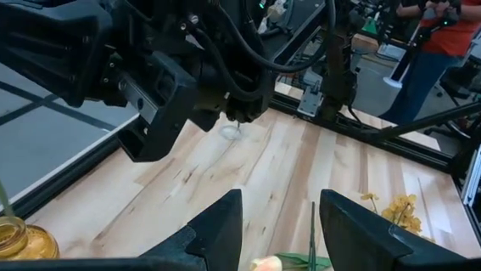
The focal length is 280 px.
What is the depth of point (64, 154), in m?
1.660
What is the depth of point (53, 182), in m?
0.415
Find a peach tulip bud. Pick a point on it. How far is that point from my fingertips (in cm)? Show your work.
Where the fingertips would meet: at (281, 203), depth ≈ 11.0 cm
Peach tulip bud: at (265, 267), depth ≈ 37.7 cm
Ahead = object depth - fingertip depth = 37.7 - 11.0 = 26.7 cm
Right of the fingertips ≈ 0.3 cm
Down from the fingertips ≈ 13.4 cm
Straight-line distance = √(ahead² + right² + down²) = √(26.7² + 0.3² + 13.4²) = 29.9 cm
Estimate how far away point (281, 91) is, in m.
0.862
